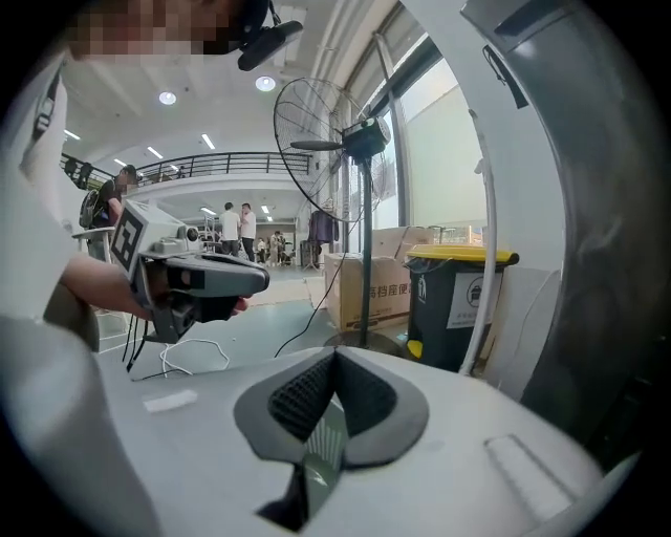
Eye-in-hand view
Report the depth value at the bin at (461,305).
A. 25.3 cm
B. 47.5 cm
B
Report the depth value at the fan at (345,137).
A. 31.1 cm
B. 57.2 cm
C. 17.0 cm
B
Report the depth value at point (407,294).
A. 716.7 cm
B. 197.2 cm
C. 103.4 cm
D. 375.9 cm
C
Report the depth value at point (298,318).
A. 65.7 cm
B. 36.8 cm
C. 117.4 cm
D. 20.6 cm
C
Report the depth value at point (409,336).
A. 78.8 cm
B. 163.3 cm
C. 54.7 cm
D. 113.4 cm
A
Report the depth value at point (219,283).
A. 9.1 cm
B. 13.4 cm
B
